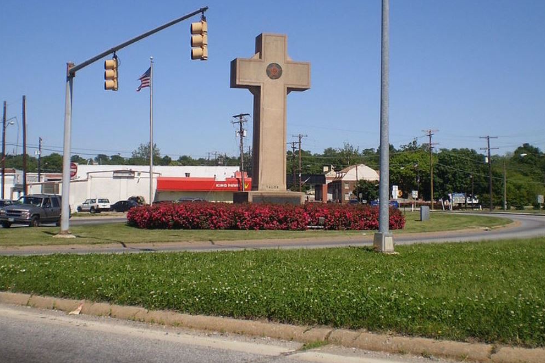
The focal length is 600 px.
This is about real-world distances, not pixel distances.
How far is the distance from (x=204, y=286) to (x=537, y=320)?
15.8 ft

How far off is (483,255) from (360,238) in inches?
441

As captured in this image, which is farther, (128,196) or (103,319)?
(128,196)

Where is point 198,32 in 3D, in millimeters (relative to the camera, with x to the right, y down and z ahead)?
(-2083, -4182, 16940)

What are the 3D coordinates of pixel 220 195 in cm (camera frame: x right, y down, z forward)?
(-640, 177, 7476)

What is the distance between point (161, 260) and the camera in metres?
13.3

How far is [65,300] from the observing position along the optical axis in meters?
10.2

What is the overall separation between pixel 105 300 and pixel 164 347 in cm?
249

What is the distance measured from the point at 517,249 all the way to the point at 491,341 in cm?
904

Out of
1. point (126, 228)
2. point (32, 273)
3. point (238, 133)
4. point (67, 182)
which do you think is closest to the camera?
point (32, 273)

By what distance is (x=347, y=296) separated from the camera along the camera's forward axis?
853cm

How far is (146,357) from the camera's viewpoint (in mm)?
7373

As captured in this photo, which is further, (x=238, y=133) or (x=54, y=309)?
(x=238, y=133)

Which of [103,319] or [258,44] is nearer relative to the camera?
[103,319]

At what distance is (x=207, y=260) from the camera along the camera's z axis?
1328 centimetres

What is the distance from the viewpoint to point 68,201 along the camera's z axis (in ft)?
72.5

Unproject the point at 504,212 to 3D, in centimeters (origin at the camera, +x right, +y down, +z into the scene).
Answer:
(2653, 358, 6896)

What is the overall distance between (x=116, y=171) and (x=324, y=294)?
7011 centimetres

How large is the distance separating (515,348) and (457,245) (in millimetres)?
10693

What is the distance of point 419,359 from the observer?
7.10m

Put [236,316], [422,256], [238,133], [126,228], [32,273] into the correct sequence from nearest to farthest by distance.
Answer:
[236,316]
[32,273]
[422,256]
[126,228]
[238,133]

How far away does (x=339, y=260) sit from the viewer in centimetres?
1308

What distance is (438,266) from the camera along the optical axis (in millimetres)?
11925
